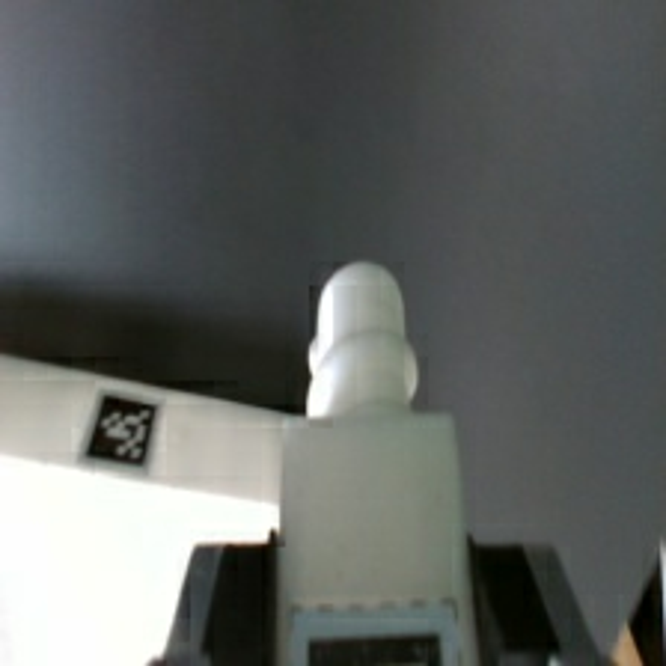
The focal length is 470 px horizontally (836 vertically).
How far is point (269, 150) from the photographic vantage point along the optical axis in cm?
16.4

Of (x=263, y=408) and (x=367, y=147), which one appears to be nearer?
(x=367, y=147)

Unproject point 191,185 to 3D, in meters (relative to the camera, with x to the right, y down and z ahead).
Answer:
(-0.052, -0.028, 0.166)

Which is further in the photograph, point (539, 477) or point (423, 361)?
point (539, 477)

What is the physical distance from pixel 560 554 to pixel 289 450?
216mm

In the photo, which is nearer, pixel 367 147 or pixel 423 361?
pixel 367 147

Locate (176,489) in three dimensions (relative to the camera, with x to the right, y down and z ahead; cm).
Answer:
(-5.7, 3.2, 16.8)

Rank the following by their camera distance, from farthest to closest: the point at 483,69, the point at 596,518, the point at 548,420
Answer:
the point at 596,518 > the point at 548,420 > the point at 483,69

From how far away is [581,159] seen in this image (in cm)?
17.6

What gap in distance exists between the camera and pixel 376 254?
0.181 m

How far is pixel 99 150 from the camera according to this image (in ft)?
0.523

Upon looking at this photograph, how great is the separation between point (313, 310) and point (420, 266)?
0.142ft

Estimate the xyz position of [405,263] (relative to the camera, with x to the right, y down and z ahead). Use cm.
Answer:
(2.7, -1.4, 18.3)

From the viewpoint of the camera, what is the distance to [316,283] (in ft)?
0.598

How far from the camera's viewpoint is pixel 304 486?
0.074m

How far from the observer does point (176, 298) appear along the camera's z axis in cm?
17.9

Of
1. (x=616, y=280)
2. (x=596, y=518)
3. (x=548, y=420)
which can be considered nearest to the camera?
(x=616, y=280)

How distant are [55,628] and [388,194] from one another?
0.646 feet

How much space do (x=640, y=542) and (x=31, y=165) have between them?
0.293 metres

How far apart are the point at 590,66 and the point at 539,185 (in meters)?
0.028

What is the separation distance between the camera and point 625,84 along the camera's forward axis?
168 millimetres

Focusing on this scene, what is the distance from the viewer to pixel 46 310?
17.6cm
